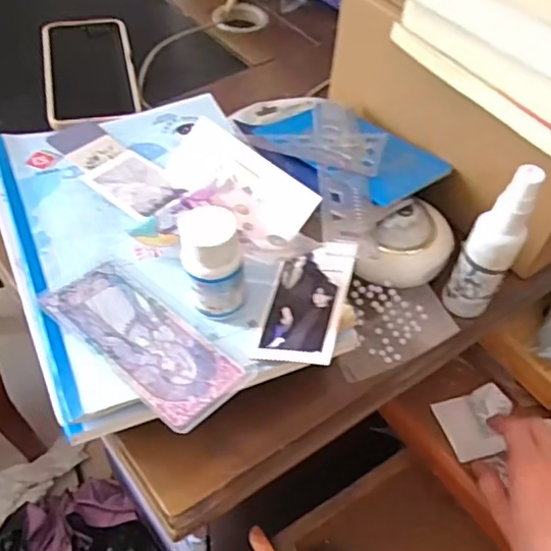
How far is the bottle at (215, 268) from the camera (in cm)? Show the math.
Opposite edges: (203, 205), (221, 317)
True size ≈ 6.5 cm
Size in pixels = √((221 - 203)² + (317 - 205)²) = 113 px
Focal length ≈ 600 px
Depth = focal length × true size / size in pixels = 600 × 6.5 / 113 = 34.5 cm
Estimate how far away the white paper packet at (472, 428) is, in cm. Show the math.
Opposite edges: (442, 430), (513, 403)
True size ≈ 6.8 cm
Size in pixels = √((513 - 442)² + (430 - 403)²) = 76 px
Depth = focal length × true size / size in pixels = 600 × 6.8 / 76 = 53.7 cm
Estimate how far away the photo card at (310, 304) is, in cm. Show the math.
Opposite edges: (324, 243), (297, 363)
True size ≈ 7.4 cm
Size in pixels = √((324 - 297)² + (363 - 243)²) = 123 px
Depth = focal length × true size / size in pixels = 600 × 7.4 / 123 = 36.1 cm
